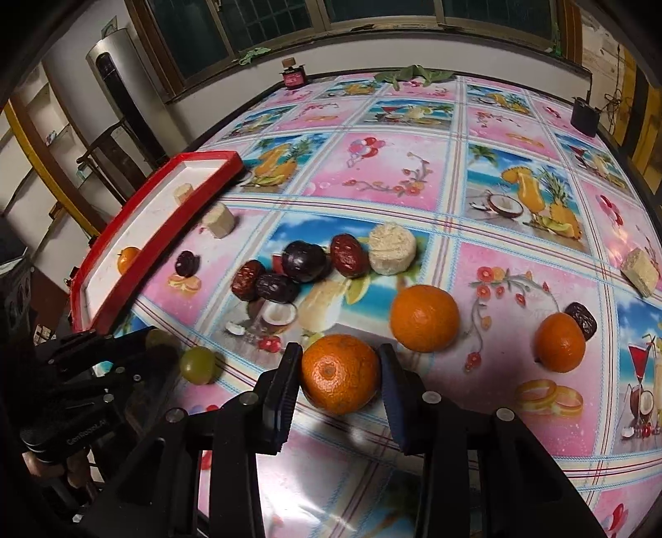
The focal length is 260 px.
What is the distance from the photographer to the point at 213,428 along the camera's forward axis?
64mm

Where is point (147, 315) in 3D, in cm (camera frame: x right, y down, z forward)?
(-18.4, 3.0, 19.4)

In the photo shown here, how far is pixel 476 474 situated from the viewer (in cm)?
8.8

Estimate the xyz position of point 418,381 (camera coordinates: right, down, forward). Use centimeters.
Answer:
(3.1, 3.8, 9.0)

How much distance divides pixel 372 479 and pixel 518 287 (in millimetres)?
144

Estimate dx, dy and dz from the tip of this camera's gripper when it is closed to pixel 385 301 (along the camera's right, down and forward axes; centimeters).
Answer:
(2.8, -2.6, 2.5)

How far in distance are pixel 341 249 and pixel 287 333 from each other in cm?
6.3

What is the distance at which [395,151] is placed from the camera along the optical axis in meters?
0.236

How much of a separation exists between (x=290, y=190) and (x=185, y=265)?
12.3 cm

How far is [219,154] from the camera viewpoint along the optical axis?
28.4 cm

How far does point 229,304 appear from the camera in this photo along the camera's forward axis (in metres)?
0.178

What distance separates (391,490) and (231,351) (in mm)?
130

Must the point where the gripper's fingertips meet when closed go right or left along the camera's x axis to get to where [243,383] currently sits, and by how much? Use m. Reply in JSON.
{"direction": "left", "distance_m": 0.060}

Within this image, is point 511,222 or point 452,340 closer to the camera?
point 452,340

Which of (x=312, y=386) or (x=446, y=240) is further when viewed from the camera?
(x=446, y=240)

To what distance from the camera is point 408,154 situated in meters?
0.230

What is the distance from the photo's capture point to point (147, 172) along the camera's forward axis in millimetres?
1337

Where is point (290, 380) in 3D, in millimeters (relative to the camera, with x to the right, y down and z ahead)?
(-18, 37, 92)

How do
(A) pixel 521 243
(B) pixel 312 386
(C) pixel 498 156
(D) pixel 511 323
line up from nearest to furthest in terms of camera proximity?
(B) pixel 312 386
(D) pixel 511 323
(A) pixel 521 243
(C) pixel 498 156

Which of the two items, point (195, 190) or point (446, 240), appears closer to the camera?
point (446, 240)

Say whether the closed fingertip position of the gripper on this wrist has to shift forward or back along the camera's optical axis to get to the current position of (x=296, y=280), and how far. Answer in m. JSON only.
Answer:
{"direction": "forward", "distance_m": 0.036}

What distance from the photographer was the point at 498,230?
161mm

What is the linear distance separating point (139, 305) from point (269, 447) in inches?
9.20

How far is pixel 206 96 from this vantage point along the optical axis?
1267mm

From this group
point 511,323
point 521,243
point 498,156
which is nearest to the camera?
point 511,323

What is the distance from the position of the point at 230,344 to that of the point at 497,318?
17.3 centimetres

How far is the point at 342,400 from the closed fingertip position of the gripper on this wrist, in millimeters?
33
